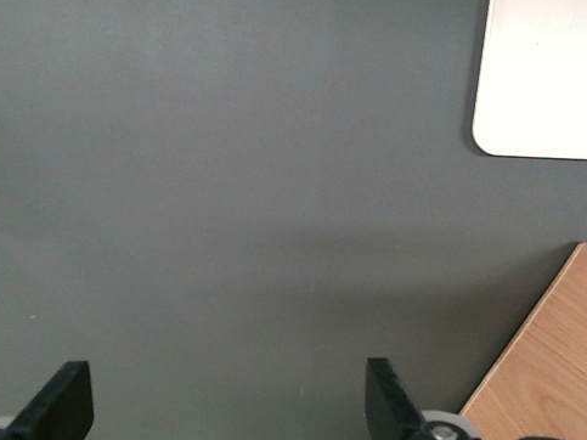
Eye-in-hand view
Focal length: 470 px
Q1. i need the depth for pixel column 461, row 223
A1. Estimated at 0.632 meters.

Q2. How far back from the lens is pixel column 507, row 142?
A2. The depth is 0.605 meters.

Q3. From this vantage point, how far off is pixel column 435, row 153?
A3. Depth: 0.607 meters.

